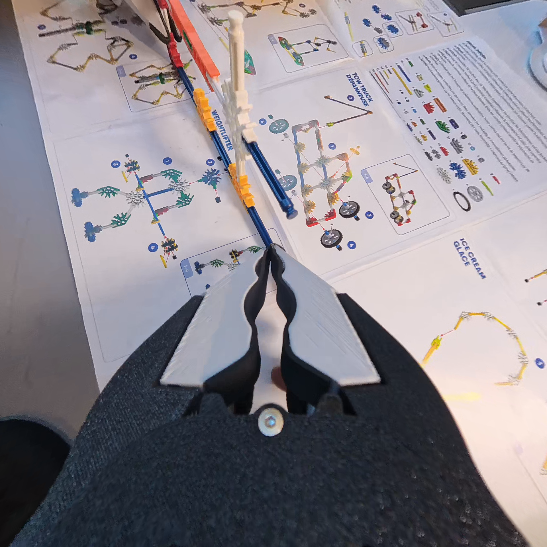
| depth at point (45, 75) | 19.7 centimetres |
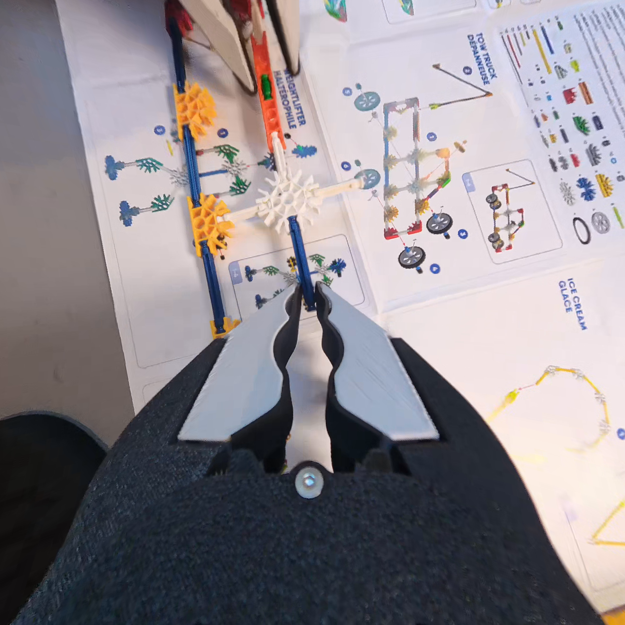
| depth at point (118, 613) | 3.7 centimetres |
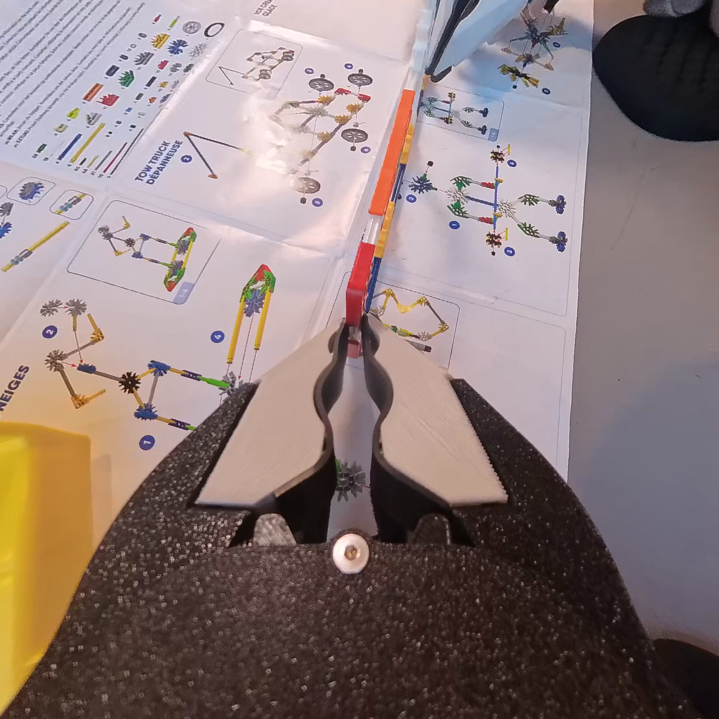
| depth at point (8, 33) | 21.9 centimetres |
